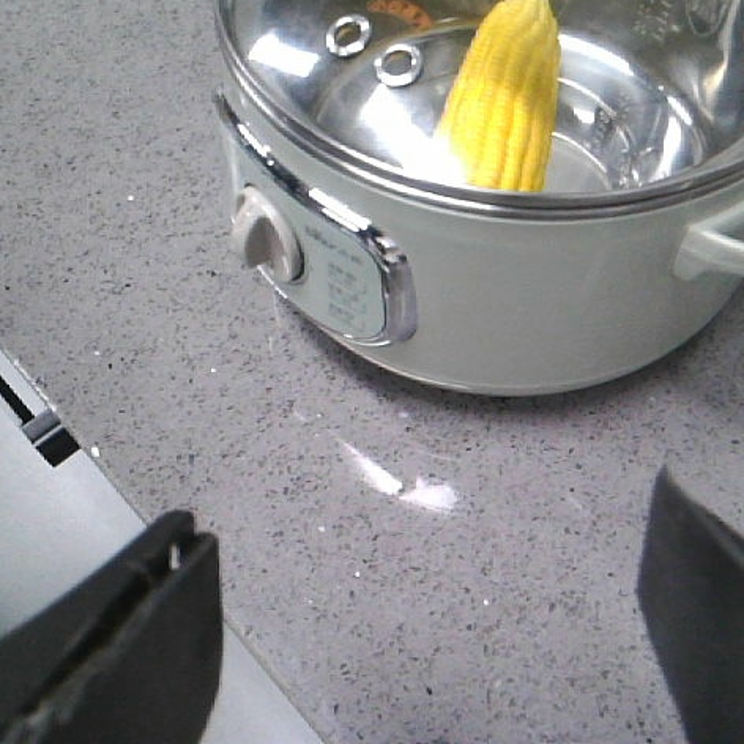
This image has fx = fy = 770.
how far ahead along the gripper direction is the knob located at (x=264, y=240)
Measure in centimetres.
around 19.4 centimetres

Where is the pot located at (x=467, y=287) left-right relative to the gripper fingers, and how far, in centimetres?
1.5 centimetres right

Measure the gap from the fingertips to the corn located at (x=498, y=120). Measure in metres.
around 0.241 metres

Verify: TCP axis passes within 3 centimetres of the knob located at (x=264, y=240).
no

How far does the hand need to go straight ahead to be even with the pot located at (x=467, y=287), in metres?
around 0.159 metres

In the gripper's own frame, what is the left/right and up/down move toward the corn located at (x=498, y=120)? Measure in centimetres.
3.1 centimetres right, 4.6 centimetres up

